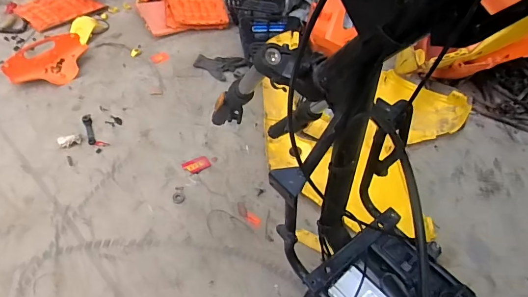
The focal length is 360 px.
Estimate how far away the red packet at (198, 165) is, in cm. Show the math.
Edge pixels: (184, 170), (209, 160)
Actual size ≈ 8.4 cm
Size in pixels = √((209 − 184)² + (170 − 160)²) = 27 px
Distance = focal length × actual size / size in pixels = 360 × 8.4 / 27 = 112.0 cm
